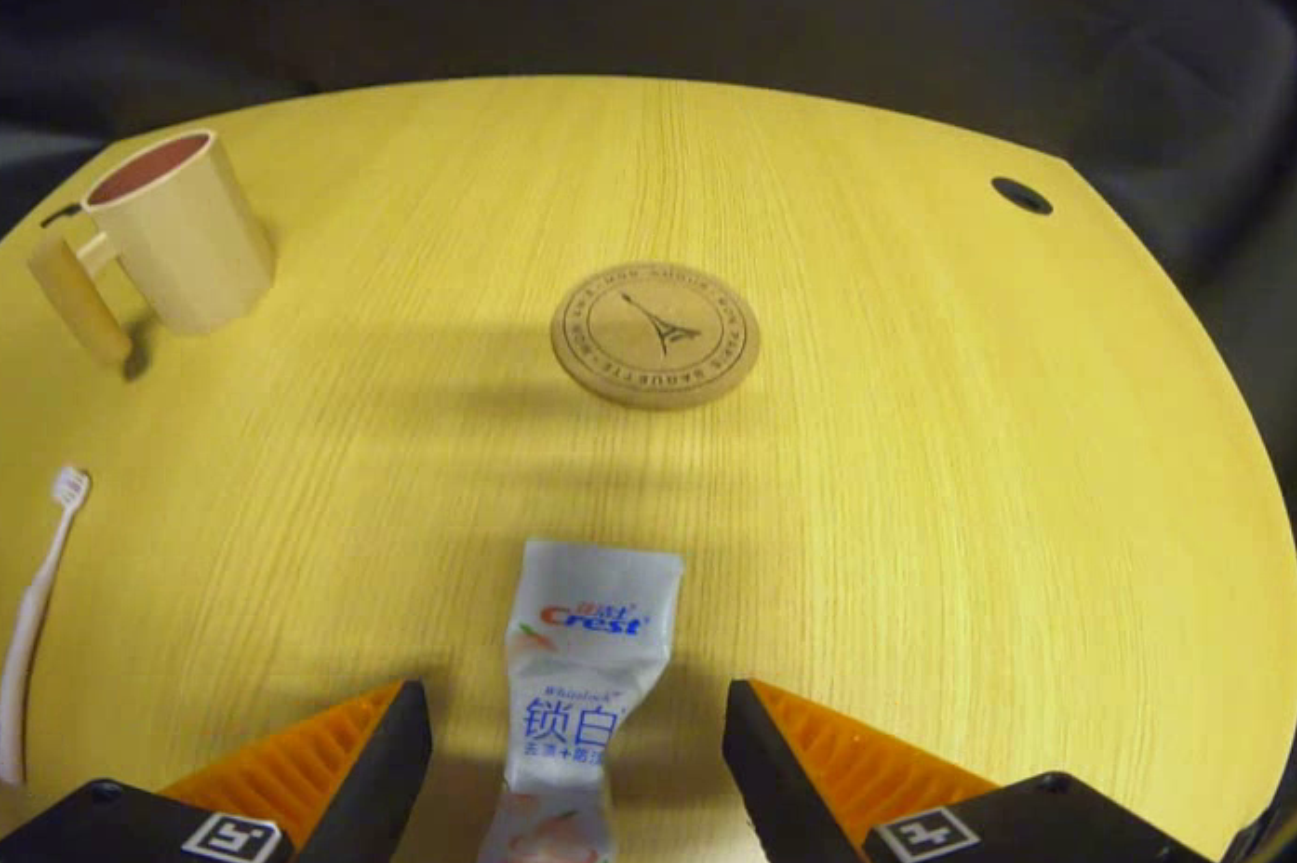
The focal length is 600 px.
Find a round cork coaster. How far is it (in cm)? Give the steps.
Position in the image: (654, 331)
Edges: (551, 335), (756, 335)
Span in pixels = 756 - 551 = 205 px
True span ≈ 8.9 cm
Depth = focal length * true span / span in pixels = 600 * 8.9 / 205 = 26.0 cm
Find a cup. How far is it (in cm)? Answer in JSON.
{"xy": [183, 233], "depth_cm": 22.0}
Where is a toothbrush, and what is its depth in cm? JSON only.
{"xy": [67, 480], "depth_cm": 21.1}
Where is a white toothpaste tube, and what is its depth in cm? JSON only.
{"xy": [555, 806], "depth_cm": 12.0}
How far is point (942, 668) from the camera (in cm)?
16.3
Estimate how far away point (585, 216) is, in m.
0.313
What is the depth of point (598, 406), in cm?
23.4
